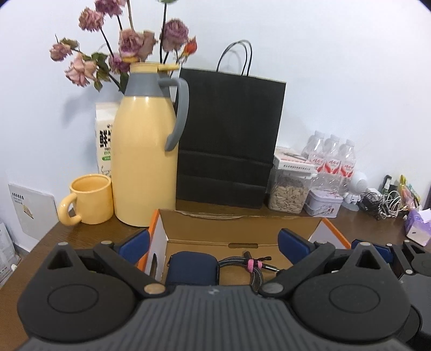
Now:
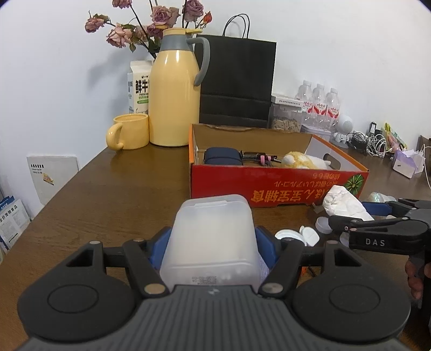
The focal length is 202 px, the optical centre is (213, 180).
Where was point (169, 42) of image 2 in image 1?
[135, 84]
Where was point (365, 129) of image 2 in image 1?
[379, 184]
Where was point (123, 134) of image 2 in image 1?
[80, 206]
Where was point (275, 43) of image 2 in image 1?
[284, 84]
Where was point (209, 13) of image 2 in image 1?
[193, 40]
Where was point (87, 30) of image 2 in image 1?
[53, 58]
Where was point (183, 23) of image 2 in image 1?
[161, 54]
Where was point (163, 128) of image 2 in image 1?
[127, 203]
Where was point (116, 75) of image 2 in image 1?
[90, 113]
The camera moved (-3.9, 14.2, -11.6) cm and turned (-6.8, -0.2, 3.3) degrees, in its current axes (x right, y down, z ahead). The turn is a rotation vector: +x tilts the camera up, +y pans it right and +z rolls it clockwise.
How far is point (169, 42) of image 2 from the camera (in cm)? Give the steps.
In image 1: (135, 84)
Lens distortion: too large to triangulate
Depth ≈ 40.4 cm
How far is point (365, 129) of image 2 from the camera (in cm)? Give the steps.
In image 1: (379, 184)
Lens distortion: too large to triangulate
Depth ≈ 72.6 cm
